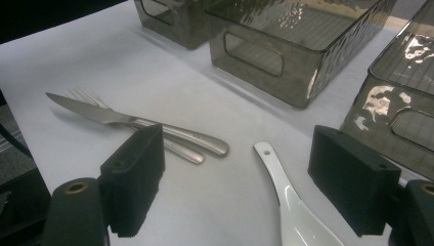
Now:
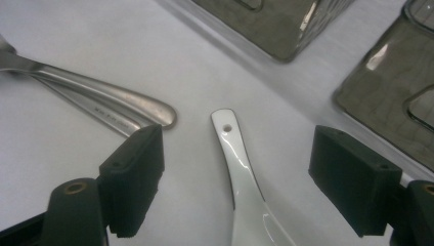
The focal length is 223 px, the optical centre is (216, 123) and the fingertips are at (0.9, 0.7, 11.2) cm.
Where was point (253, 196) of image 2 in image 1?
[292, 196]
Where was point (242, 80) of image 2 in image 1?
[272, 122]
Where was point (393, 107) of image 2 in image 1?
[383, 132]
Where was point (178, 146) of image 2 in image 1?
[232, 168]
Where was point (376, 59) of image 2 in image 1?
[362, 101]
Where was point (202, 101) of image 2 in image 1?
[245, 137]
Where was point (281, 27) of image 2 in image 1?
[296, 86]
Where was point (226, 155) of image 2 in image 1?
[269, 170]
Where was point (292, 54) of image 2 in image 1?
[305, 103]
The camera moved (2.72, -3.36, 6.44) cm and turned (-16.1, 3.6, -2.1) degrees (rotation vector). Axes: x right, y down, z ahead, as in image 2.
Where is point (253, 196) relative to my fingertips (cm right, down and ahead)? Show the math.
Same point in image 1: (292, 196)
Lens distortion: small
Corrected for the turn = (292, 196) rotated by (16.1, -3.6, 2.1) degrees = (272, 132)
Disparity in y = 132 - 196 = -64 px
Pixels from centre = 132 - 123 = 9 px
Depth = (focal length * move down - pixels from centre * move ahead) / disparity = (223 * (-3.36) - 9 * 6.44) / (-64) = (-749.28 - 57.96) / (-64) = -807.24 / (-64) = 12.6 cm
Right of the camera = (x - centre x) * depth / focal length = (253 - 216) * 12.6 / 223 = 2.1 cm
Down from the camera = (y - centre y) * depth / focal length = (196 - 123) * 12.6 / 223 = 4.1 cm
From the fingertips = (right, down, depth) - fingertips = (2.1, 4.1, 12.6) - (0.9, 0.7, 11.2) = (1.2, 3.4, 1.4) cm
Between the fingers? no
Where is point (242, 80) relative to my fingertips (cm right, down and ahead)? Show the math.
Same point in image 1: (272, 122)
Lens distortion: small
Corrected for the turn = (272, 122) rotated by (16.1, -3.6, 2.1) degrees = (260, 60)
Disparity in y = 60 - 80 = -20 px
Pixels from centre = 60 - 123 = -63 px
Depth = (focal length * move down - pixels from centre * move ahead) / disparity = (223 * (-3.36) - (-63) * 6.44) / (-20) = (-749.28 - (-405.72)) / (-20) = -343.56 / (-20) = 17.2 cm
Right of the camera = (x - centre x) * depth / focal length = (242 - 216) * 17.2 / 223 = 2.0 cm
Down from the camera = (y - centre y) * depth / focal length = (80 - 123) * 17.2 / 223 = -3.3 cm
From the fingertips = (right, down, depth) - fingertips = (2.0, -3.3, 17.2) - (0.9, 0.7, 11.2) = (1.1, -4.0, 6.0) cm
Between the fingers? no
